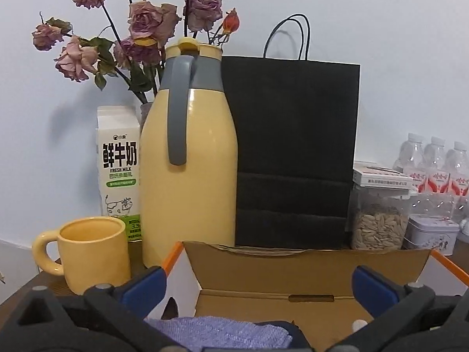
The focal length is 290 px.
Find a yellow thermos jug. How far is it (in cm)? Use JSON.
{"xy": [189, 169], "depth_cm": 34.3}
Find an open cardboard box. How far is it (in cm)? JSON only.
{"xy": [301, 260], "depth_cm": 33.8}
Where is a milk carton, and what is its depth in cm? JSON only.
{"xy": [119, 169], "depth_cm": 43.8}
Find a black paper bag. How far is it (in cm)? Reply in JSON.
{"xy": [295, 154], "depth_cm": 48.3}
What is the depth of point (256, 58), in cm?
46.2
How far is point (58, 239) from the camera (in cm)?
29.1
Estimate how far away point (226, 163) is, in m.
0.376
